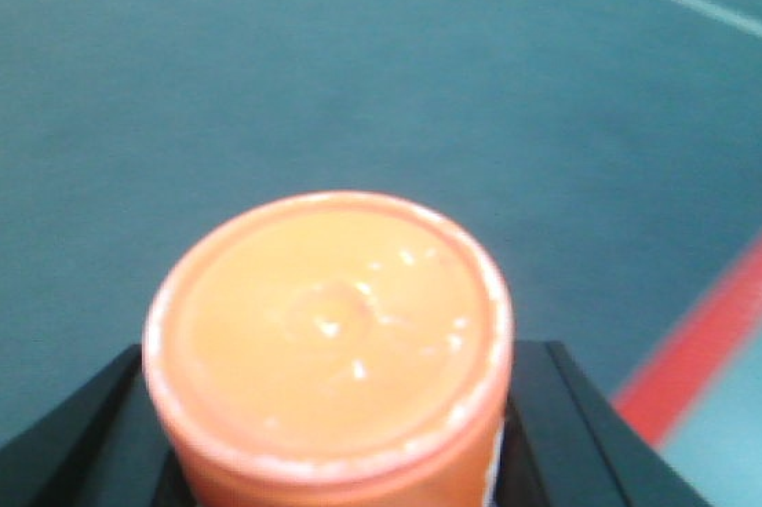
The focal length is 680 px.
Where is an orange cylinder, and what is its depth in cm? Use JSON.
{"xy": [328, 325], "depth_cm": 9.1}
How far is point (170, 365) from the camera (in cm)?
8.8
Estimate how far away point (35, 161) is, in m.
0.565
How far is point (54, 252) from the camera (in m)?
0.496
